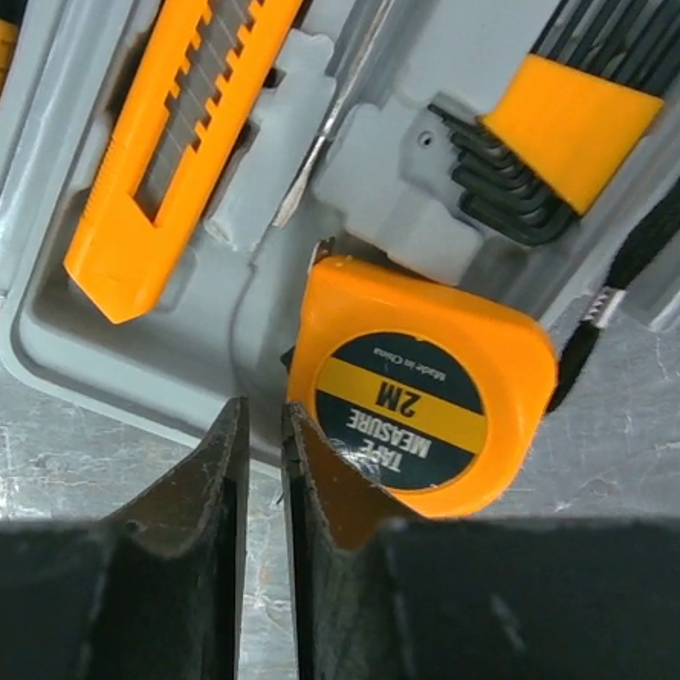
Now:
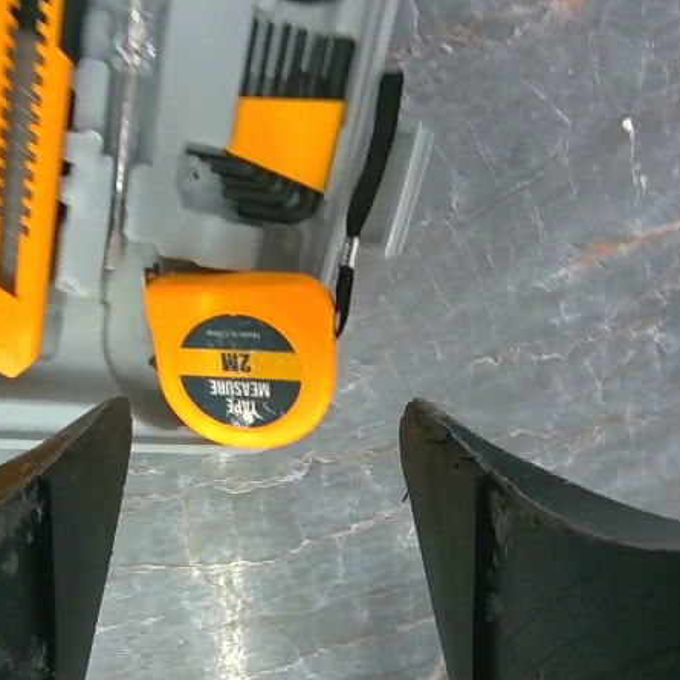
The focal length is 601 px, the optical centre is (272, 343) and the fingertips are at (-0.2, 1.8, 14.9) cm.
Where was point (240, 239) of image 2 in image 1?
[452, 241]
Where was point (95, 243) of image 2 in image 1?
[273, 188]
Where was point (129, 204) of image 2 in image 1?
[332, 150]
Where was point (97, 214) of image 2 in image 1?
[289, 151]
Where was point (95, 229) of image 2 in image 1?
[280, 170]
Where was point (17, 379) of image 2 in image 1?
[119, 327]
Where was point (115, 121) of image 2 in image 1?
[357, 34]
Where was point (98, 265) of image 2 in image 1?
[267, 217]
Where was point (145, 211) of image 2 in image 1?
[349, 166]
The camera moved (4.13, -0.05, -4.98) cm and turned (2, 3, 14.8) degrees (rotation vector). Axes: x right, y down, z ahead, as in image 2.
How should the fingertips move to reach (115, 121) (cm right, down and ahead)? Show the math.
In image 1: (357, 34)
Lens distortion: small
Corrected for the turn = (357, 34) rotated by (-2, -3, -14.8) degrees = (247, 53)
Parallax in x = 247 - 115 = 132 px
Pixels from centre = 247 - 272 = -25 px
Depth = (focal length * move right - pixels from centre * move ahead) / parallax = (601 * 4.13 - (-25) * (-4.98)) / 132 = (2482.13 - 124.5) / 132 = 2357.63 / 132 = 17.9 cm
Right of the camera = (x - centre x) * depth / focal length = (115 - 272) * 17.9 / 601 = -4.7 cm
Down from the camera = (y - centre y) * depth / focal length = (121 - 343) * 17.9 / 601 = -6.6 cm
Offset = (right, down, depth) - fingertips = (-4.7, -6.6, 17.9) - (-0.2, 1.8, 14.9) = (-4.5, -8.4, 3.0) cm
Between the fingers? no
